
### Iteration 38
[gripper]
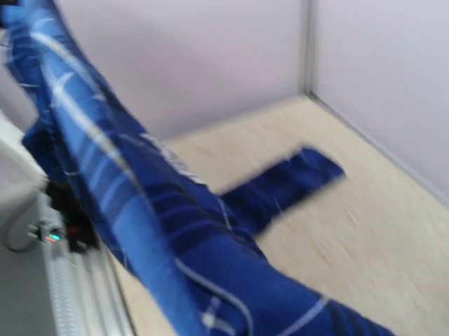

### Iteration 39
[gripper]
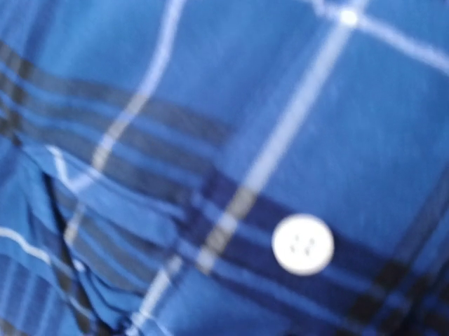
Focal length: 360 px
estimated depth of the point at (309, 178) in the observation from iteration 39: 3.9 inches
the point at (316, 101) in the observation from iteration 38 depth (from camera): 43.6 inches
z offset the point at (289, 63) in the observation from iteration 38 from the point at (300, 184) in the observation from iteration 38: 10.9 inches
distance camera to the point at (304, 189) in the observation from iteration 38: 31.5 inches
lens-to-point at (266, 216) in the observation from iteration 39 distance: 4.1 inches
